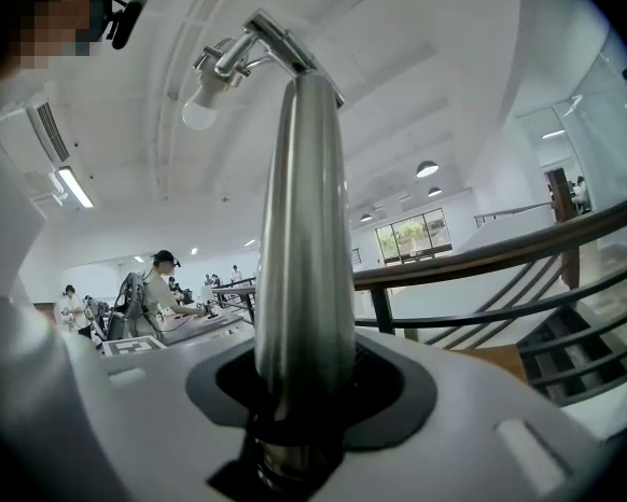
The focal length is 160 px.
Q1. How much extra distance from the camera does pixel (365, 139) have compared with pixel (378, 301)?
A1. 2.60m.

Q2. How much extra distance from the camera does pixel (380, 149) have compared with pixel (385, 296)?
A2. 2.95m.

Q3. How much extra distance from the camera does pixel (247, 157) have compared with pixel (291, 319)?
A3. 2.96m.

Q4. Give the depth of pixel (248, 166) relative to the camera.
A4. 3.30m.

Q5. Report the point-to-point distance between pixel (365, 139) and pixel (385, 296).
A5. 3.91m.

Q6. Straight-line distance, pixel (248, 166) to pixel (378, 301)?
A6. 3.82m.

